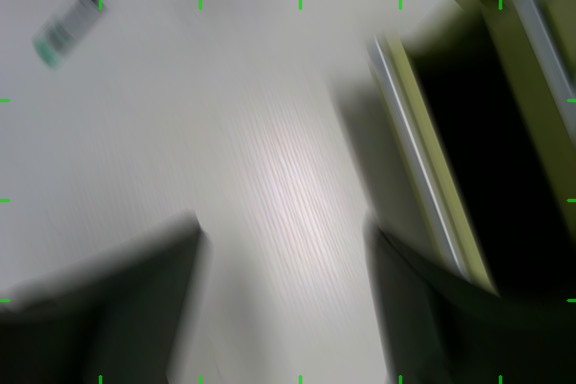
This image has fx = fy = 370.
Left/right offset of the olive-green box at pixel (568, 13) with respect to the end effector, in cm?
right: 15.0

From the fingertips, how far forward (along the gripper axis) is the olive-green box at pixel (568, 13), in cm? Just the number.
12.0

